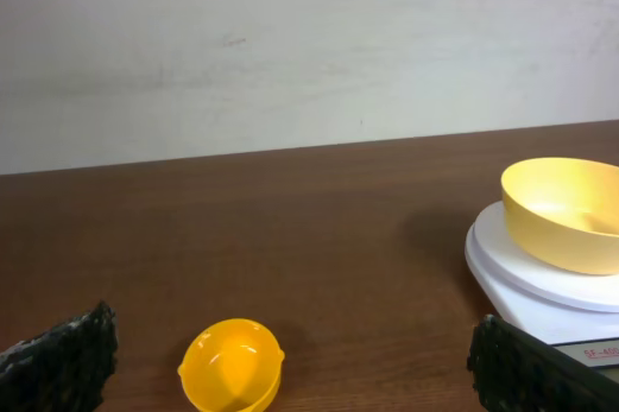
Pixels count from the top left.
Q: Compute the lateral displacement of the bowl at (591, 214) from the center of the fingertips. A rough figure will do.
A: right by 0.26 m
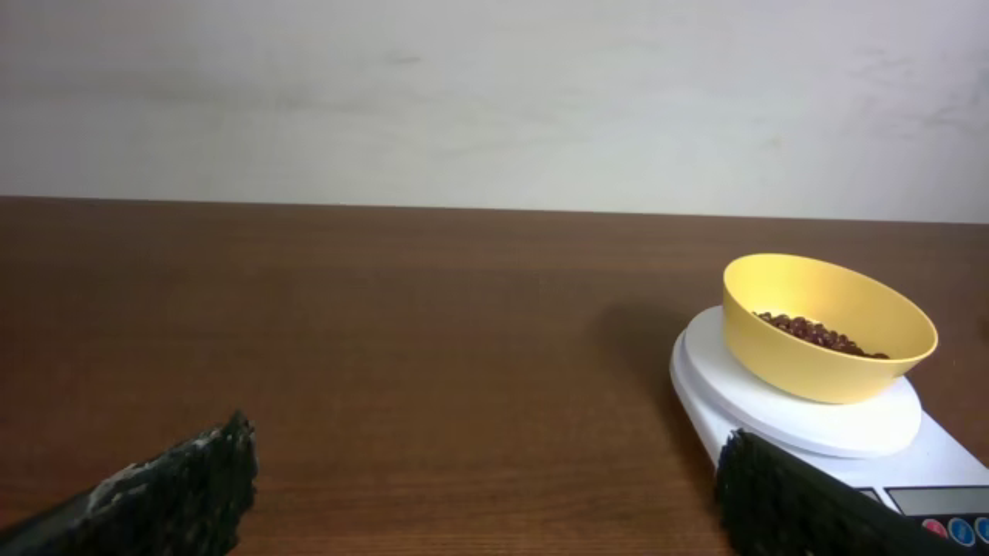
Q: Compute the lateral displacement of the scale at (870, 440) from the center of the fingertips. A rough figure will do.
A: right by 0.22 m
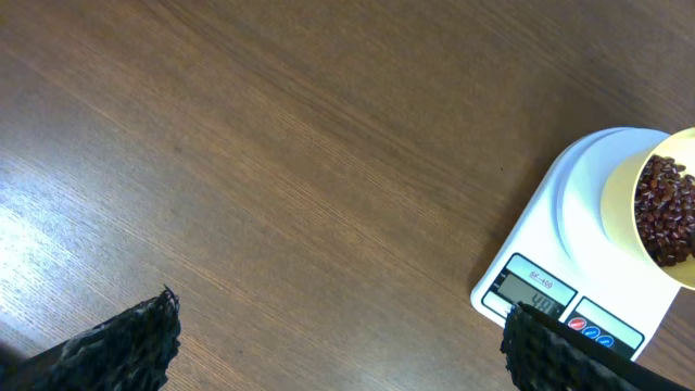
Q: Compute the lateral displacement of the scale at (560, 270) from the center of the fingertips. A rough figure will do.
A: right by 0.19 m
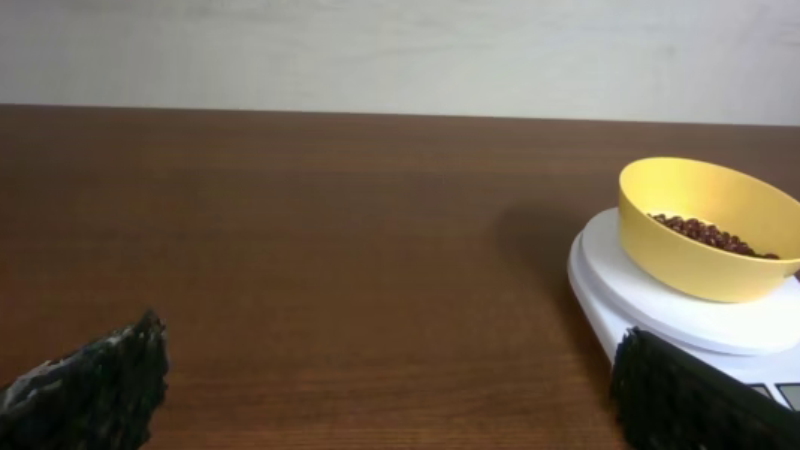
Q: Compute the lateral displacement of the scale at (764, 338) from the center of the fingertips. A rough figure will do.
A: right by 0.22 m
